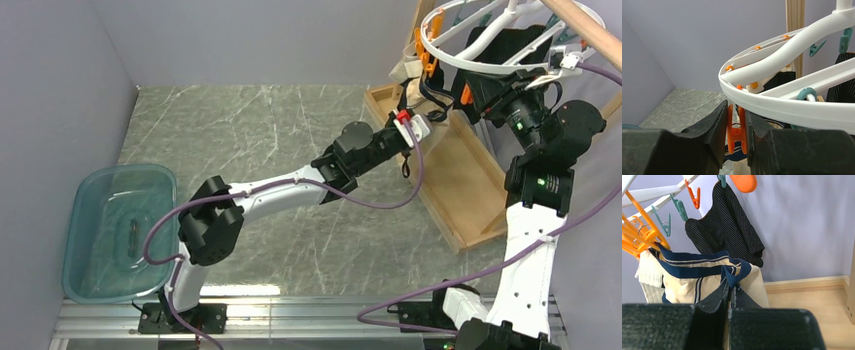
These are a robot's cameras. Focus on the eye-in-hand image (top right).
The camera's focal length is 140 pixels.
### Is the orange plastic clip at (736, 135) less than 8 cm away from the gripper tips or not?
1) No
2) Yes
2)

